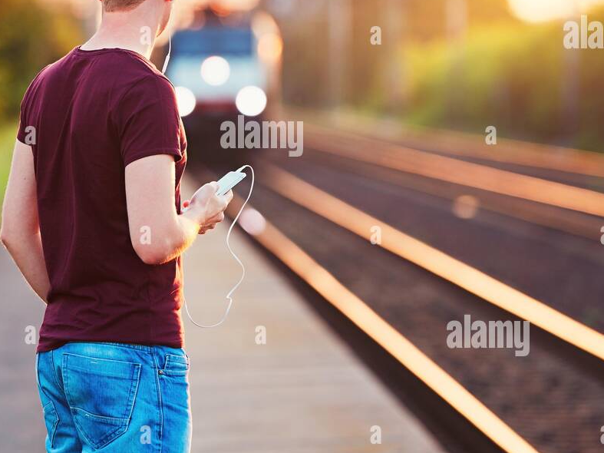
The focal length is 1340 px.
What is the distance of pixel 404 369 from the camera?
8086mm

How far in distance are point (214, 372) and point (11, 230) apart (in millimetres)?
5410

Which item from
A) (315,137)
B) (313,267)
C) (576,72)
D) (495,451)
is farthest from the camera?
(315,137)

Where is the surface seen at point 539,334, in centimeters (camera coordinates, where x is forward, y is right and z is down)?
(963, 169, 76)

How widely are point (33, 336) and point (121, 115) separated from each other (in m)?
5.48

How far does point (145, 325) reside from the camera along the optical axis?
290 cm

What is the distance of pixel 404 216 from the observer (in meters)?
19.5

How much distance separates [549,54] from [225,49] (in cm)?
1910

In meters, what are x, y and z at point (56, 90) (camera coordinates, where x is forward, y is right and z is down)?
(2.88, -0.53, -0.29)

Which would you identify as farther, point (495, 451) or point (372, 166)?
point (372, 166)

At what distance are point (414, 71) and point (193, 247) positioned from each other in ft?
179

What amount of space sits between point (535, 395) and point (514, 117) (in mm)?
40892

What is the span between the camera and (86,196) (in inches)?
112

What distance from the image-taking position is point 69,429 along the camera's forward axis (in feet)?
10.0

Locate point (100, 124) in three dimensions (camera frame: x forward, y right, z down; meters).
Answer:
(2.78, -0.42, -0.21)

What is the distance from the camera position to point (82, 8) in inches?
2155

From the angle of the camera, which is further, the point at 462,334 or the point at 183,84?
the point at 183,84

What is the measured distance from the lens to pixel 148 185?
274 cm

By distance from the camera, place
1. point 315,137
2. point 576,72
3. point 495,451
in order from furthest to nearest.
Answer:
1. point 315,137
2. point 576,72
3. point 495,451

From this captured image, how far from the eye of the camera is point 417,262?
1355 centimetres

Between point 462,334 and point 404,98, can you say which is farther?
point 404,98

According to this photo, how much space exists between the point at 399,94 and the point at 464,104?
1291cm

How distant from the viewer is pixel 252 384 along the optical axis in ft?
26.5
